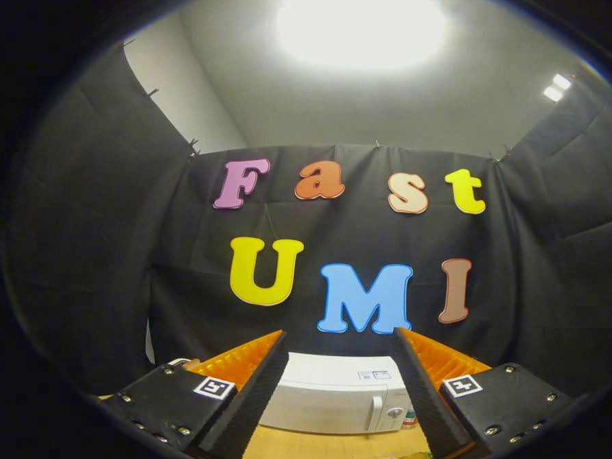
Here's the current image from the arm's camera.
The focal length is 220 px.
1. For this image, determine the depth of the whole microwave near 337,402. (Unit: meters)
0.378 meters
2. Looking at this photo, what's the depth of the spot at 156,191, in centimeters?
96.8 centimeters
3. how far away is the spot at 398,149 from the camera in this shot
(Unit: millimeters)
1048 millimeters
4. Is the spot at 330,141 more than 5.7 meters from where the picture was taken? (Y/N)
N
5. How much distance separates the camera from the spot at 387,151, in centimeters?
104.9 centimeters
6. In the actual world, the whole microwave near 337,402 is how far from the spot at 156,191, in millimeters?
1246 millimeters
